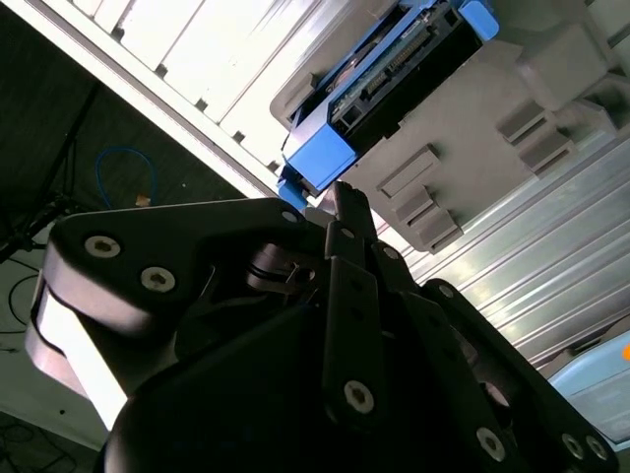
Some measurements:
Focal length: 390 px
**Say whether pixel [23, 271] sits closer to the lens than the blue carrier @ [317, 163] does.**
no

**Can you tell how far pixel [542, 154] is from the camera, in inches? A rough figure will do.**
12 in

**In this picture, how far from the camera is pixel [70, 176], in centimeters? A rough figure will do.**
127 cm

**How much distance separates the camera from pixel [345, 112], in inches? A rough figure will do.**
7 in

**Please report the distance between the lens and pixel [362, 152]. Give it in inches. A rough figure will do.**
7 in

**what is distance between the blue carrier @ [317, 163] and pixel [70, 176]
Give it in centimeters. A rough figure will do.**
136 cm

